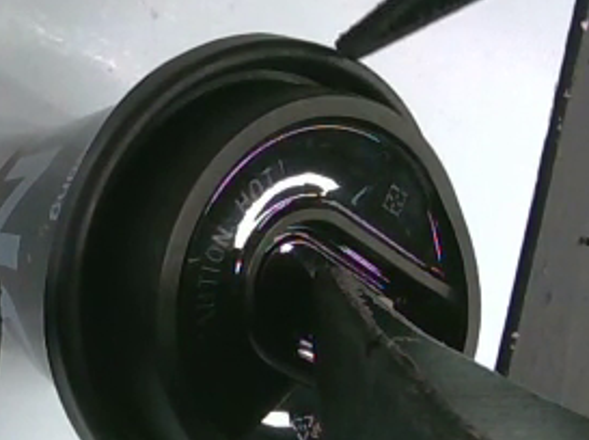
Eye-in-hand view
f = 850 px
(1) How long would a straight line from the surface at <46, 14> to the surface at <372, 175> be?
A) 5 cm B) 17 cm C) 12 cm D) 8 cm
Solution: C) 12 cm
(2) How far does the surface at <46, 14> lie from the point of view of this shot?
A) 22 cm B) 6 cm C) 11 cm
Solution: A) 22 cm
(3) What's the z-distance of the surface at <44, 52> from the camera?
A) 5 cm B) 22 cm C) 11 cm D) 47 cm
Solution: B) 22 cm
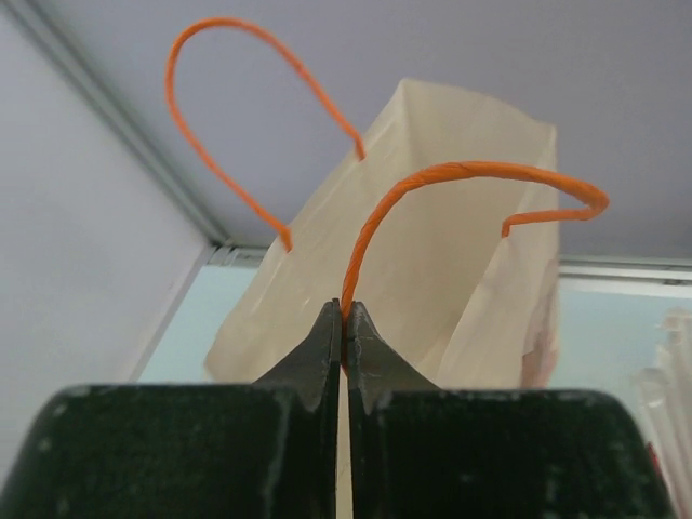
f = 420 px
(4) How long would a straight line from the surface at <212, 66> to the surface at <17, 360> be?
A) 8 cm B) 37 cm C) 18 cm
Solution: B) 37 cm
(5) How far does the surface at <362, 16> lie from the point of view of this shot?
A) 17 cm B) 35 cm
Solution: B) 35 cm
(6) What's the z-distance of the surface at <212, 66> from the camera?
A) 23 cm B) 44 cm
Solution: B) 44 cm
